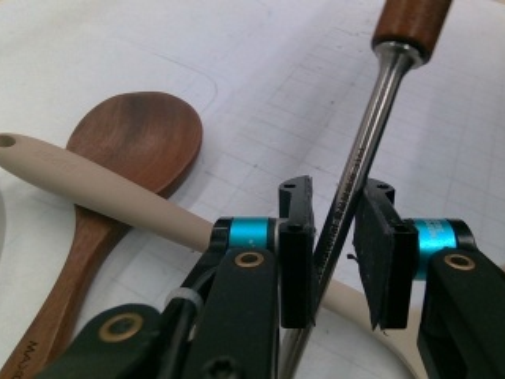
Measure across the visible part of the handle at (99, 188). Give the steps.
Physical size ~ 2.0 cm
Endpoints: (90, 209), (107, 170)
Size in pixels = sqrt((107 - 90)**2 + (209 - 170)**2) = 43 px
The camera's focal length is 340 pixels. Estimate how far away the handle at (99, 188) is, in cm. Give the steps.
Distance from the camera = focal length * physical size / size in pixels = 340 * 2.0 / 43 = 15.8 cm
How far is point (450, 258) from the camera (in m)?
0.071
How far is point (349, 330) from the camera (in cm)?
16.5
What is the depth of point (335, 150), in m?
0.236
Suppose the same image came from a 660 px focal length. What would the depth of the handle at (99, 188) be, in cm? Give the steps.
Distance from the camera = focal length * physical size / size in pixels = 660 * 2.0 / 43 = 30.7 cm
